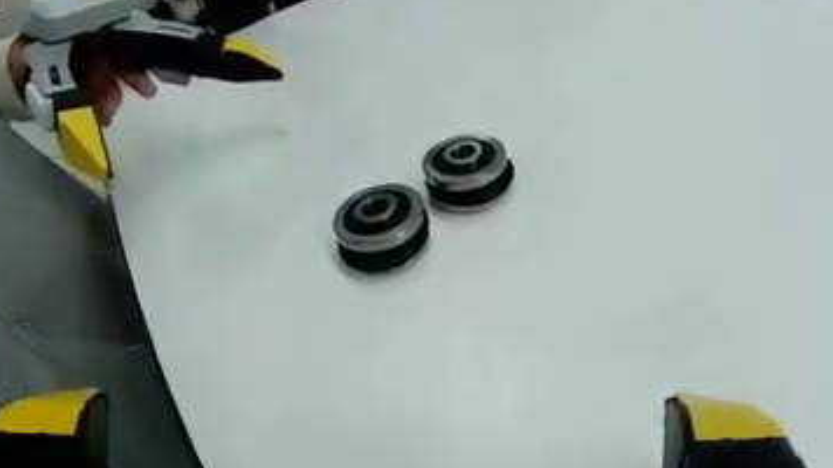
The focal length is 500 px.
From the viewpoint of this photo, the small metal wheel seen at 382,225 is 21.0 centimeters away.
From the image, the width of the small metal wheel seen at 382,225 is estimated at 4.0 centimeters.
